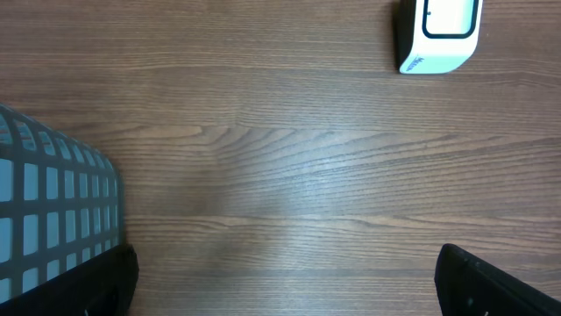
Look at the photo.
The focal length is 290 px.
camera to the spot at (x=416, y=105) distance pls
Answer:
42.5 centimeters
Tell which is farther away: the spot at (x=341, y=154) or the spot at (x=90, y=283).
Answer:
the spot at (x=341, y=154)
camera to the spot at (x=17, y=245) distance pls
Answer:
18.1 centimeters
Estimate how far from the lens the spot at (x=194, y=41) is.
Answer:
41.4 centimeters
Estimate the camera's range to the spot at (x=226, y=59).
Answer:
41.5 centimeters
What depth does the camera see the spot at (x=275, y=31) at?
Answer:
42.4 centimeters
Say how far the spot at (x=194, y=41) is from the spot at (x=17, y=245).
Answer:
32.8 centimeters
